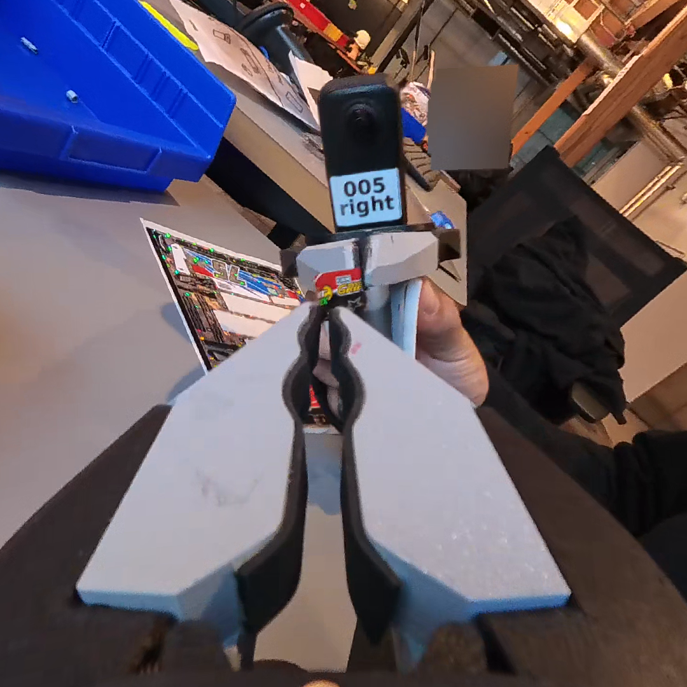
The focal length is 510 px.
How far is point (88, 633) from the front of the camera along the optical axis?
0.058 metres

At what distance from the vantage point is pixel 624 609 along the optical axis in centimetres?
6.3

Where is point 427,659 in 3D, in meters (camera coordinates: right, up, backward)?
(0.009, -0.036, -0.057)

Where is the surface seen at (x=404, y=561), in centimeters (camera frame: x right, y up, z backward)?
(0.8, -2.9, -6.8)

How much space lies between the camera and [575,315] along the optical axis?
3.378 ft

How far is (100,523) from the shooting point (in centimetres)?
7.1

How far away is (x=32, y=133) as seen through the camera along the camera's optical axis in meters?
0.297

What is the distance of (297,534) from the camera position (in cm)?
7.4

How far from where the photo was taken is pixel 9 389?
0.213 m

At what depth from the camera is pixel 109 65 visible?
1.500ft

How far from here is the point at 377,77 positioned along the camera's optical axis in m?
0.279

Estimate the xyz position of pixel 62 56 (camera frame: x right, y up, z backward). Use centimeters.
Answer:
(-26.3, 26.5, -47.5)
